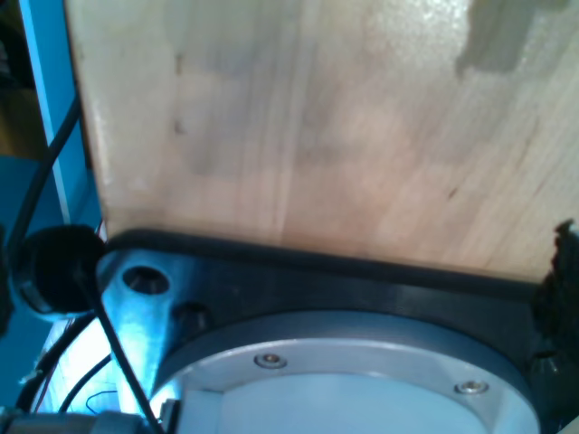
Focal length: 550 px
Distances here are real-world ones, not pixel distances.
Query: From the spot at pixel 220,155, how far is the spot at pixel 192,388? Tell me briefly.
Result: That's roughly 72 mm.
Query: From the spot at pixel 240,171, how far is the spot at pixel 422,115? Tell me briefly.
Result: That's roughly 40 mm.
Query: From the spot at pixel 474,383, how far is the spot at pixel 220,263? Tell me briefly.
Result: That's roughly 75 mm.
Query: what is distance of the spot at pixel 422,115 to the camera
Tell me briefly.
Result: The camera is 108 mm from the spot at pixel 422,115.
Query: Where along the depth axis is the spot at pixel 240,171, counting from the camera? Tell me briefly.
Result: That's 120 mm.
